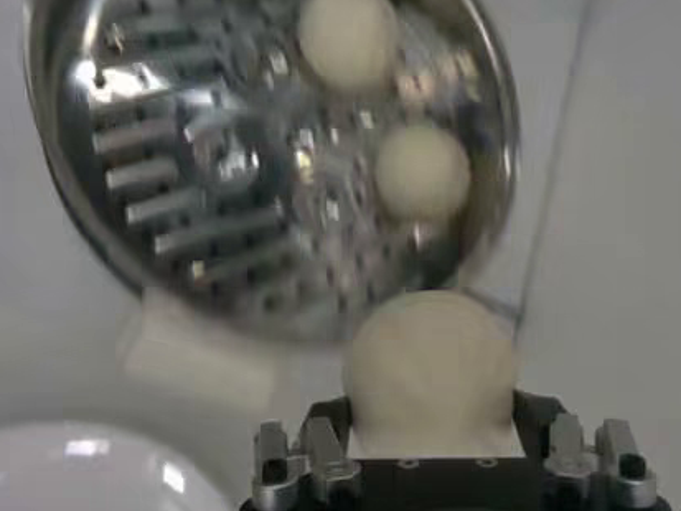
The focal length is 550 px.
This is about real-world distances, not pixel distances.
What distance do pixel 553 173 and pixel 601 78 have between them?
133 mm

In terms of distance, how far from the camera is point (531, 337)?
0.600 meters

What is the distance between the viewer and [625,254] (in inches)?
20.77

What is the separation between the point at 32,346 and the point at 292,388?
214 mm

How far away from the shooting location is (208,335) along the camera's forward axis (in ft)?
1.014

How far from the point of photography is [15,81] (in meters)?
0.482

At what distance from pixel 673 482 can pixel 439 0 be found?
41.6 centimetres

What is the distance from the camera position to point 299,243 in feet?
1.290

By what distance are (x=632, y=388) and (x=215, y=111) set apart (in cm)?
41.8

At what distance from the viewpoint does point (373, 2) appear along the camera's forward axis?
1.262ft

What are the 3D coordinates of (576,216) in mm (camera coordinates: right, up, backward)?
(278, 46, -615)

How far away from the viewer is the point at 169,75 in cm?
37.4

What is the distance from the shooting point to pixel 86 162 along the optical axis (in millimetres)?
345

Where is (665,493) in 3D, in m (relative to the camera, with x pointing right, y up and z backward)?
(0.261, -0.192, -0.397)

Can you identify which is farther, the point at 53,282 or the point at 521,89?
the point at 521,89

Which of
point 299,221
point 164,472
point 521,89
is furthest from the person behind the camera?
point 521,89

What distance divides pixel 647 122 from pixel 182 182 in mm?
490

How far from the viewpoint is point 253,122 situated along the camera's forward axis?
0.389 meters

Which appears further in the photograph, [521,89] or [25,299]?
[521,89]

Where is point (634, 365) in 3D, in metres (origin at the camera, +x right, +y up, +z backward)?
(0.272, -0.101, -0.468)

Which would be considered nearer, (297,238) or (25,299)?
(297,238)

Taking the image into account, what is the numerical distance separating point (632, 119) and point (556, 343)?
0.271 metres

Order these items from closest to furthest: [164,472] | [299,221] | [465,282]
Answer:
[465,282] → [299,221] → [164,472]
